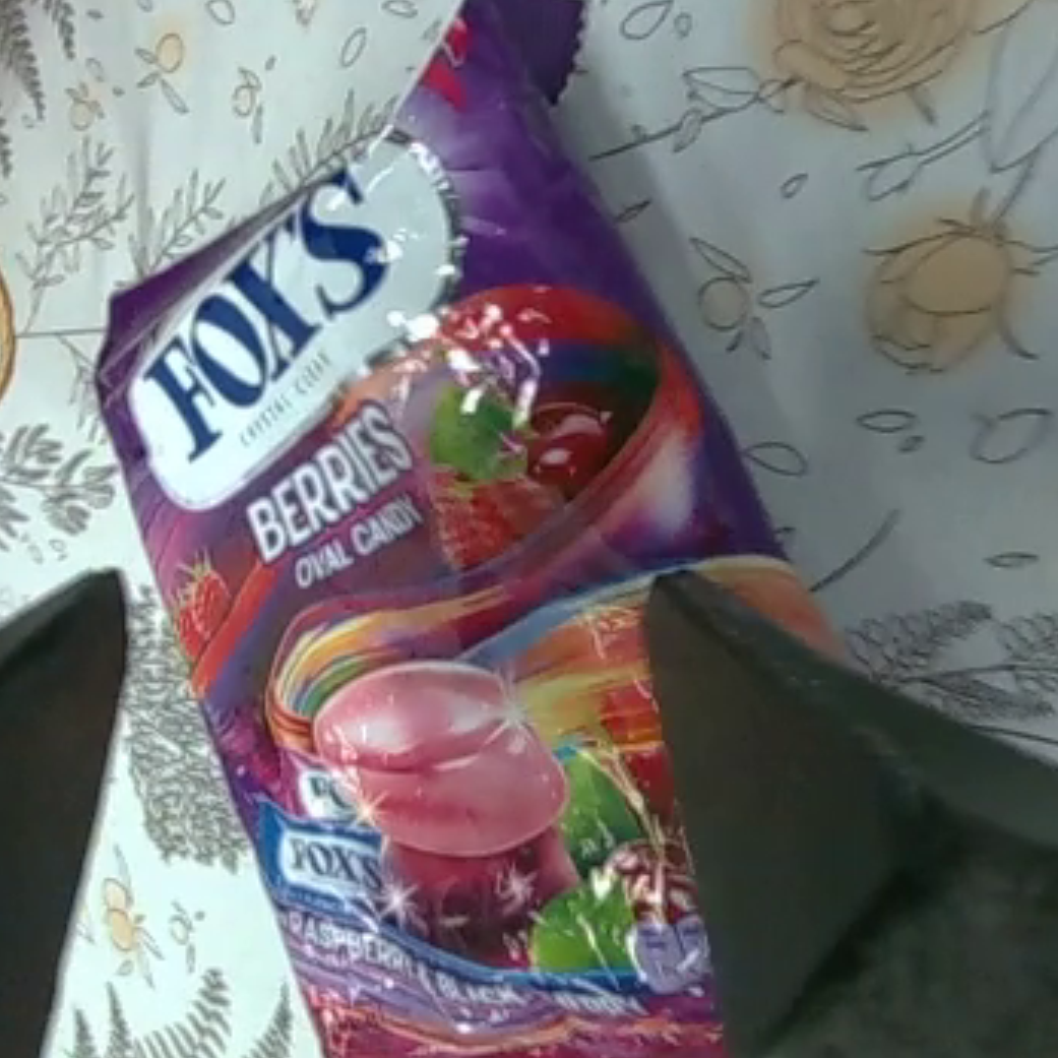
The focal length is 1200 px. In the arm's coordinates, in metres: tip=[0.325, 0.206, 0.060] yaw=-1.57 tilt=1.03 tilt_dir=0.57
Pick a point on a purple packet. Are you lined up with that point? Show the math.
Purple packet: at (431, 407)
Where the gripper would land if lowered straight down: (505, 574)
Offset right in the image ≈ -0.009 m
Offset up in the image ≈ 0.024 m
Image right, in the arm's axes = (cos(yaw), sin(yaw)) = (cos(-1.57), sin(-1.57)) = (0.001, -1.000)
Image up, in the arm's axes = (-sin(yaw), cos(yaw)) = (1.000, 0.001)
Move = offset right × image right + offset up × image up = -0.009 × (0.001, -1.000) + 0.024 × (1.000, 0.001) = (0.024, 0.009) m
Target = tip + move = (0.325, 0.206) + (0.024, 0.009) = (0.349, 0.215) m
Distance to move = √(0.024² + 0.009²) = 0.026 m
Lined up (within 0.02 m)? 0.026 ≥ 0.02, so no
